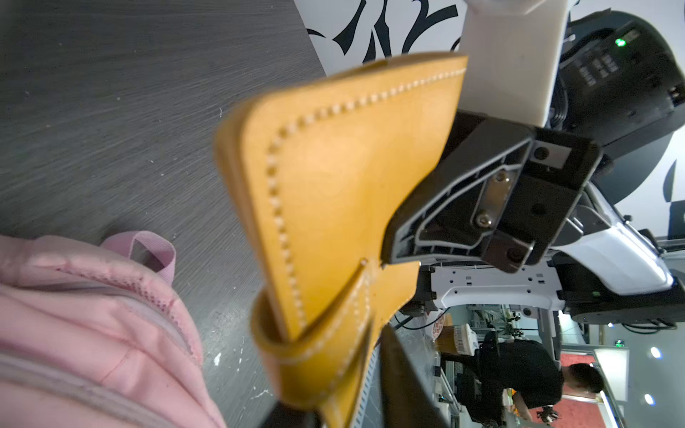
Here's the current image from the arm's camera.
Which edge of the photo, right or left, is the bag at (101, 346) nearer to?
a) left b) right
a
After a horizontal flip of this frame, like a selfie preview, where would the bag at (101, 346) appear: left or right?
a) left b) right
b
